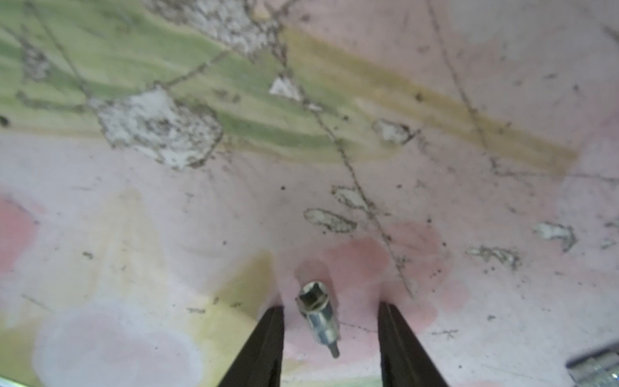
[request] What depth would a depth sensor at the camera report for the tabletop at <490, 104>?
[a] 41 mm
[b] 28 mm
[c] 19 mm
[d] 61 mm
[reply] d
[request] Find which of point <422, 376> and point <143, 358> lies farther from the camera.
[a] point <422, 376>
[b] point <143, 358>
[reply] b
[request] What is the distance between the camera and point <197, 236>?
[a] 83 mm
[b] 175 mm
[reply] a
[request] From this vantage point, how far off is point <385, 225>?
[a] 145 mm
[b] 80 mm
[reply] b
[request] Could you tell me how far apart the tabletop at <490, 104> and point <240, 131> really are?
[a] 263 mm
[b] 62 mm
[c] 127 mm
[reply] b
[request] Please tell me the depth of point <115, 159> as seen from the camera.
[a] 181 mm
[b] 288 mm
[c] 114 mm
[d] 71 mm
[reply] d
